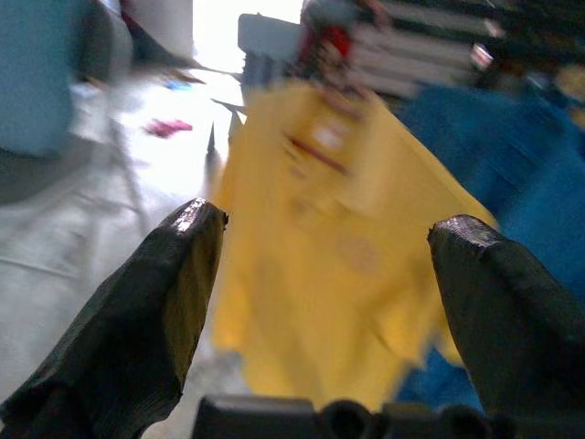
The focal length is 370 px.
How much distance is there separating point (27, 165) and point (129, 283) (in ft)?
3.18

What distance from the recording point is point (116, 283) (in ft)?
0.21

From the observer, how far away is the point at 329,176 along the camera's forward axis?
468 mm

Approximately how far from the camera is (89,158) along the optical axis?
2.926 feet

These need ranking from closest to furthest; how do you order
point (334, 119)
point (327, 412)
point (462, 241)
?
point (327, 412) < point (462, 241) < point (334, 119)

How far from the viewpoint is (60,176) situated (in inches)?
32.38

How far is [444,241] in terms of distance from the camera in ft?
0.31

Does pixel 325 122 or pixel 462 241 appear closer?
pixel 462 241

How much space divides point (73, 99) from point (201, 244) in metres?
0.92

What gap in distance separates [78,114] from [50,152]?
0.347ft

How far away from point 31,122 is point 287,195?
0.65 metres

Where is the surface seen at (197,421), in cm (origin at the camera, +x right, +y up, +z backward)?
(-1.3, -2.8, -5.0)

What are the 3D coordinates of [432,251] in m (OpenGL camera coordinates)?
(0.039, -0.010, -0.104)

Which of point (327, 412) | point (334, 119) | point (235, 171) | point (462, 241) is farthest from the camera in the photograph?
point (235, 171)

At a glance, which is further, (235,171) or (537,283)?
(235,171)

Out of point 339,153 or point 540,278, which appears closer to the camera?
point 540,278

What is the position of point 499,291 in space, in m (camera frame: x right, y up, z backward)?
(0.039, -0.014, -0.070)

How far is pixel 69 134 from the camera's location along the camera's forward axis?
2.759 feet

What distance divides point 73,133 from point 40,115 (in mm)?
70

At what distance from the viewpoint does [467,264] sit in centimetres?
8.2

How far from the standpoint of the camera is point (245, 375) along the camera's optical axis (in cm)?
81.7

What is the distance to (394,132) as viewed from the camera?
1.229 ft

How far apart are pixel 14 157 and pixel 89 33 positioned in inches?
13.02
